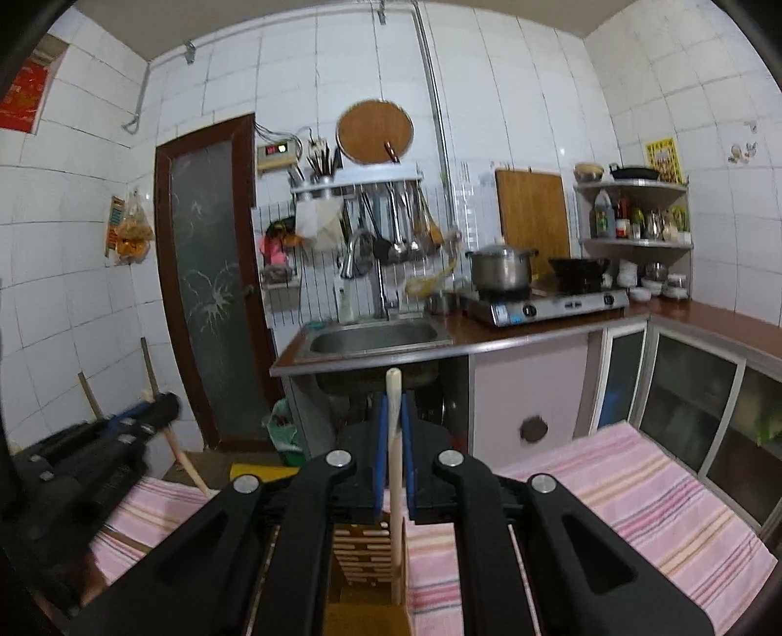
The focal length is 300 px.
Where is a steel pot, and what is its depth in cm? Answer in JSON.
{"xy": [498, 268], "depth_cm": 104.7}
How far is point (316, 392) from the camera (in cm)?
108.5
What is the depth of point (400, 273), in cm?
135.9
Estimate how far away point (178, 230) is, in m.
1.26
